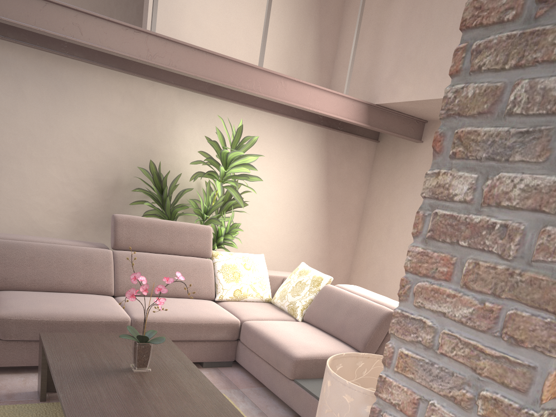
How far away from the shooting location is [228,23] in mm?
5221

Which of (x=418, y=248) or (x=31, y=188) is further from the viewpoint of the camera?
(x=31, y=188)

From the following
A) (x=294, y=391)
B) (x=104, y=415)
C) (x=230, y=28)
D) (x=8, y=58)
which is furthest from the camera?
(x=230, y=28)

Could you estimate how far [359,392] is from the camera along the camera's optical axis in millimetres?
1286

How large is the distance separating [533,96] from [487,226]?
22 cm

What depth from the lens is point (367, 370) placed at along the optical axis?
1629 mm

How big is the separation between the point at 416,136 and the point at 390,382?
460 centimetres

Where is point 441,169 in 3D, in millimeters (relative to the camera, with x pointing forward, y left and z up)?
(1081, -336, 78)

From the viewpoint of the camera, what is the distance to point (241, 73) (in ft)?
14.6

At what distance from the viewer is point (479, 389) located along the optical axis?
892mm

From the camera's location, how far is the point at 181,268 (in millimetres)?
3993

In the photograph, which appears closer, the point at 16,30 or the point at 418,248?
the point at 418,248

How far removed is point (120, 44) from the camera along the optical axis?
4006mm

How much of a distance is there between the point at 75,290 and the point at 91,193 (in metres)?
1.31

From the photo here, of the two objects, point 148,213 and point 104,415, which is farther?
point 148,213

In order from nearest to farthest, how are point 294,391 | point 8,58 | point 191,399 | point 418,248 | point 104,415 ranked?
point 418,248 < point 104,415 < point 191,399 < point 294,391 < point 8,58

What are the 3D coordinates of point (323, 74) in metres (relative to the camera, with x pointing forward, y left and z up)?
(5.76, -0.48, 1.33)

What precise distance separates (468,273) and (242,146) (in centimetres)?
358

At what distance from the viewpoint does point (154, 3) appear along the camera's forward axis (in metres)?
4.09

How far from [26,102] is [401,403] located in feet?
13.8

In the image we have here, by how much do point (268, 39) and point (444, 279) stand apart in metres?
4.74

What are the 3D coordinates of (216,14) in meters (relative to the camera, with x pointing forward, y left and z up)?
(5.16, 0.55, 1.67)

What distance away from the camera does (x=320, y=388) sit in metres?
2.84
